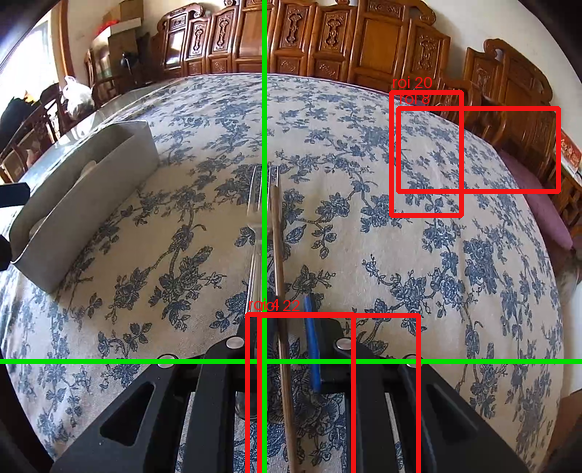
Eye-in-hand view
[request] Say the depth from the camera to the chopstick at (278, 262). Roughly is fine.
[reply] 14 centimeters
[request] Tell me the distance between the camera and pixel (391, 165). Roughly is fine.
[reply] 23 centimeters
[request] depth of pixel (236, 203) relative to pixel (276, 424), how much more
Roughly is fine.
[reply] 9 centimeters
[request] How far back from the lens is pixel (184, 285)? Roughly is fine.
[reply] 14 centimeters
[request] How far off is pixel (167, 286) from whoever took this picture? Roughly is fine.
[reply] 13 centimeters
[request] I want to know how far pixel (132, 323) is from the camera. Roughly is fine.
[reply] 12 centimeters
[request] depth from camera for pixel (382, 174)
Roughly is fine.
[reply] 21 centimeters
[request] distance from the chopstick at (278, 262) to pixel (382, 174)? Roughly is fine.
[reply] 15 centimeters
